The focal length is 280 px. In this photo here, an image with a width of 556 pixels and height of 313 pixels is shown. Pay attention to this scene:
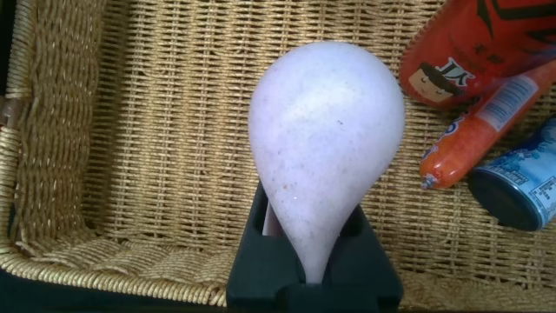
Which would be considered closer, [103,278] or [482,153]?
[103,278]

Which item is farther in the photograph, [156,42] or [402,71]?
[156,42]

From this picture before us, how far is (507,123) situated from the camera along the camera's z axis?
0.185m

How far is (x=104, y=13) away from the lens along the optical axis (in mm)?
222

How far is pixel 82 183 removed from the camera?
0.217m

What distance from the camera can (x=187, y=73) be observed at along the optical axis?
224 mm

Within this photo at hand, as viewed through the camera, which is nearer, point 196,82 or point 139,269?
point 139,269

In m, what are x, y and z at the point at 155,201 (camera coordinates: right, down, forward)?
(-0.095, 0.033, 0.221)

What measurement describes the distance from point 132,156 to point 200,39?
0.108 meters

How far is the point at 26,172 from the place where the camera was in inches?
6.74

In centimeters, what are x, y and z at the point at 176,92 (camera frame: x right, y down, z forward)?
(-8.0, -5.3, 22.5)

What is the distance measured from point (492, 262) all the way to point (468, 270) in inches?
0.73

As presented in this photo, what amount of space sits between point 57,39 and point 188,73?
85 mm

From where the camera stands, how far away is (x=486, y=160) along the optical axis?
0.655 ft

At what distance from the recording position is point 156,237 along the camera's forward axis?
0.717 feet

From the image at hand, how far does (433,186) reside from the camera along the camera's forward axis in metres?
0.195

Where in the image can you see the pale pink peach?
(326, 138)

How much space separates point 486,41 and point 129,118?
9.27 inches
